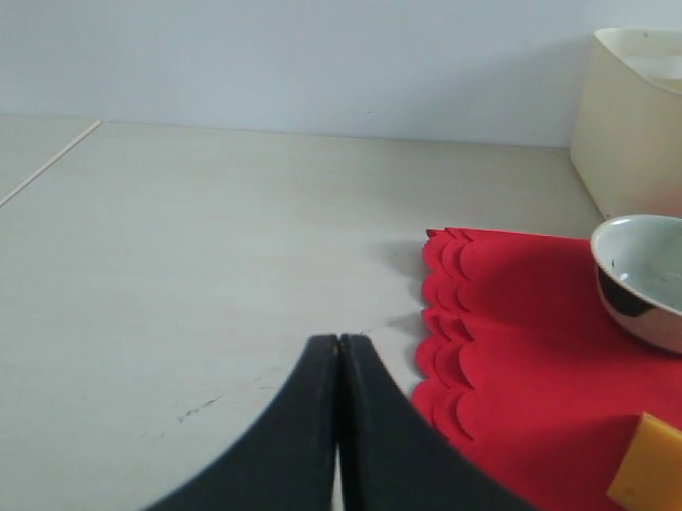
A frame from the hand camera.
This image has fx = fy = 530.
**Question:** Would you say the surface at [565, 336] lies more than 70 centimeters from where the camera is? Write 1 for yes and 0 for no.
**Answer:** 0

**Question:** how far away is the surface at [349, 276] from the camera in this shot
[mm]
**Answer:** It's 433 millimeters away.

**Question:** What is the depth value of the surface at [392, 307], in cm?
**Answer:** 40.3 centimeters from the camera.

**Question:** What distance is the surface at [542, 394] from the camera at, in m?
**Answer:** Somewhere near 0.331 meters.

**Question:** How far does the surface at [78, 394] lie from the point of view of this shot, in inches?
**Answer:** Around 13.0 inches.

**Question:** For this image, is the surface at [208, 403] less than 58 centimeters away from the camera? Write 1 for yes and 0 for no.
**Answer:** 1

